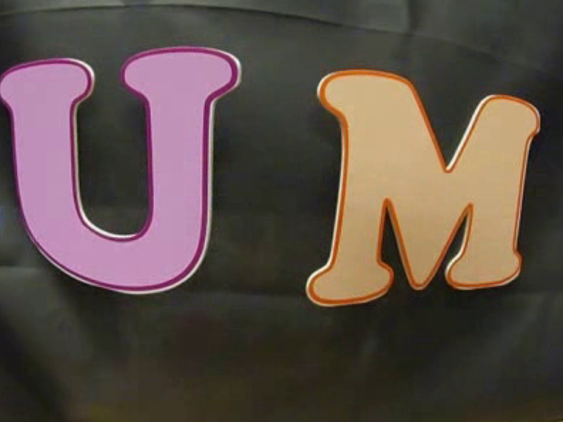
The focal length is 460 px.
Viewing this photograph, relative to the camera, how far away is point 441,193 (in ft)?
1.71

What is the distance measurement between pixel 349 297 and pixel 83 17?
0.50 meters

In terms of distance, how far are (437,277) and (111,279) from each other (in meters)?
0.40

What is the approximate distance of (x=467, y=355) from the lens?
1.928ft

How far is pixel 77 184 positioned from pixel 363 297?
0.37 metres

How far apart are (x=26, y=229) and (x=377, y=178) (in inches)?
16.69

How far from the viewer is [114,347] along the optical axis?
54.0cm

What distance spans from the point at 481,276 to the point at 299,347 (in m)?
0.27

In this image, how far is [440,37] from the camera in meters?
0.48

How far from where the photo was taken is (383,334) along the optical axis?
22.17 inches

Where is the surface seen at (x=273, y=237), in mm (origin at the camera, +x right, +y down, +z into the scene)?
(-9, 34, 510)

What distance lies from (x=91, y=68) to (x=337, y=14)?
284 millimetres

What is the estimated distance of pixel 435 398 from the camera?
59.9 cm

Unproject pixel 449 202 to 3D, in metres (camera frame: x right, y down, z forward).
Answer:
(0.204, -0.016, 0.526)

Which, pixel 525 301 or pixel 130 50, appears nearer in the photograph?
pixel 130 50

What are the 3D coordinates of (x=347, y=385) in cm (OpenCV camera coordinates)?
(9.6, 26.9, 57.9)

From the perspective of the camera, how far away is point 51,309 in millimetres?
521

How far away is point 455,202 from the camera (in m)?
0.53

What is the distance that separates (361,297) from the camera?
1.763 feet

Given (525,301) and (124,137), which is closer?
(124,137)
